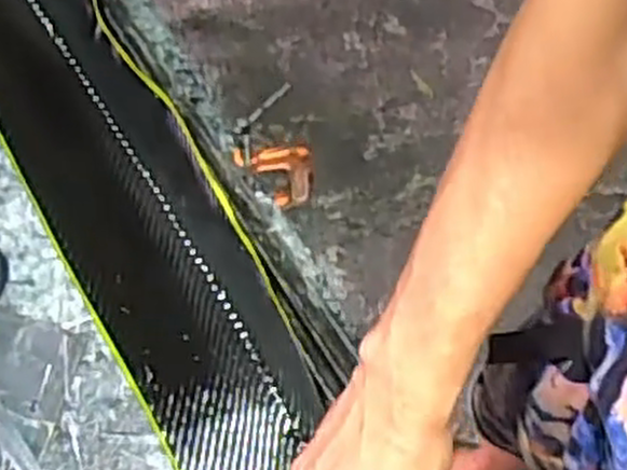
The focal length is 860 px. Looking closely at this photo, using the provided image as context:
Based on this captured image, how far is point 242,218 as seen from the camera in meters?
0.61

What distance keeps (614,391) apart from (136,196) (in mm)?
380

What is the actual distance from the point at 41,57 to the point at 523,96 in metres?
0.45

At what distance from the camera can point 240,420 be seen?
578 millimetres

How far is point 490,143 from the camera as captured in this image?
1.276 feet

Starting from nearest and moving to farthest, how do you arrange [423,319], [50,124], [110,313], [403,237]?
[423,319], [110,313], [50,124], [403,237]

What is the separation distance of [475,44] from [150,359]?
1.28 metres

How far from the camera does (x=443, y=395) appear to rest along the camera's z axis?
410 mm

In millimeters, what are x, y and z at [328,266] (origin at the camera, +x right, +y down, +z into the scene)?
(27, 55, 1507)

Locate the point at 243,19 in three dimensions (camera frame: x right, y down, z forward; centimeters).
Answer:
(-14.4, -44.1, 175.1)

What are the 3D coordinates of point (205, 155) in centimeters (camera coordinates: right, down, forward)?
(-7.8, -5.7, 62.2)

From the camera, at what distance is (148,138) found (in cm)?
65.5

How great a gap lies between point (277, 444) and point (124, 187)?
224 millimetres

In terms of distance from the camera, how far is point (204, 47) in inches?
68.10

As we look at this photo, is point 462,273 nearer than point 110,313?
Yes

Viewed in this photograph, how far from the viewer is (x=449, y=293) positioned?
0.40 m

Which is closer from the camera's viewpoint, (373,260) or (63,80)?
(63,80)

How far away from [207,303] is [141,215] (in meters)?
0.09

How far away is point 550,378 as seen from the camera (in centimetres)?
57.8

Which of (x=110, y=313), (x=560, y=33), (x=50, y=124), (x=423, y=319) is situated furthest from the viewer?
(x=50, y=124)

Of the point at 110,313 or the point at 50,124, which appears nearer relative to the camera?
the point at 110,313

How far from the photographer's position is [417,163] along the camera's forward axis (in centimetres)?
155.8

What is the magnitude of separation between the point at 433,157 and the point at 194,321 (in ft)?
3.36
